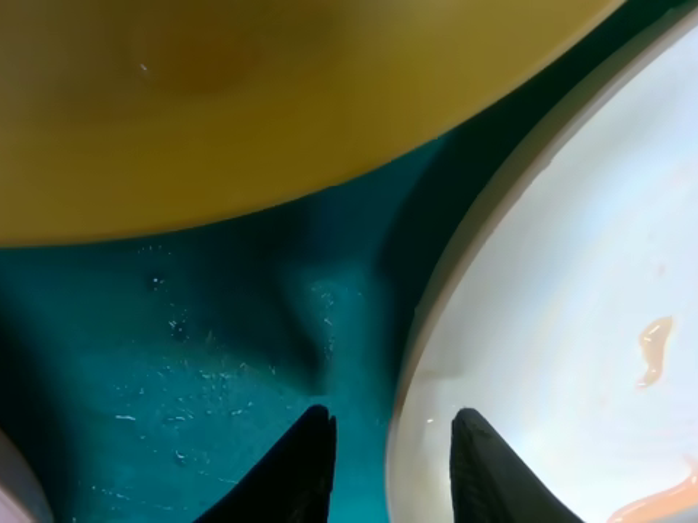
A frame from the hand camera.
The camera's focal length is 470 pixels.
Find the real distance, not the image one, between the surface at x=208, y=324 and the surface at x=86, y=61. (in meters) Approx. 0.047 m
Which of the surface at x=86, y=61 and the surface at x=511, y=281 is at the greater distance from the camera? The surface at x=511, y=281
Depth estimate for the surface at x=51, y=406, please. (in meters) Approx. 0.095 m
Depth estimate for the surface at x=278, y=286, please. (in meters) Approx. 0.090 m
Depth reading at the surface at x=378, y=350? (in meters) Approx. 0.100 m
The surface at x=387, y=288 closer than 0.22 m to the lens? Yes
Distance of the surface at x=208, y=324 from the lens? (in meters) Approx. 0.092 m
